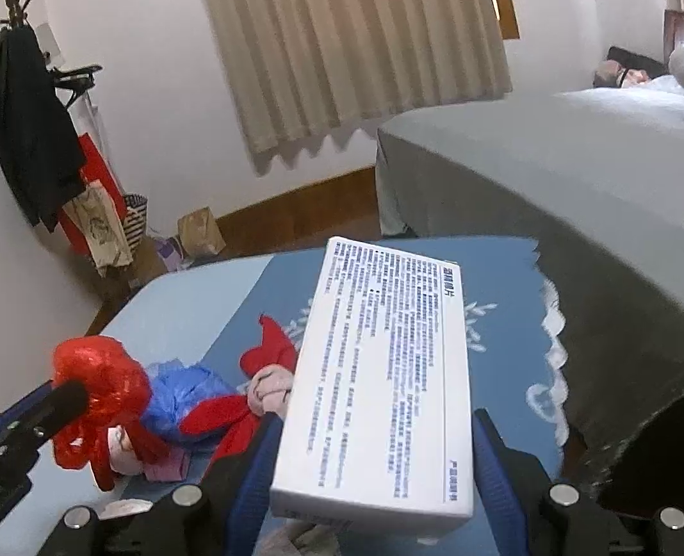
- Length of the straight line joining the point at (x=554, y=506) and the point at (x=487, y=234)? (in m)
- Around 0.889 m.
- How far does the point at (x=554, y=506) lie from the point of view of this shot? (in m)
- The camera is 0.061 m from the point at (x=554, y=506).
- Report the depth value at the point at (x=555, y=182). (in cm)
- I'd say 65.3 cm.
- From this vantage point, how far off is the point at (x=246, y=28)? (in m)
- Looks like 1.703 m.
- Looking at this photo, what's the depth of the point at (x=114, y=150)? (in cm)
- 188.1 cm or so.
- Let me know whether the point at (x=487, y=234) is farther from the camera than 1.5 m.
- no
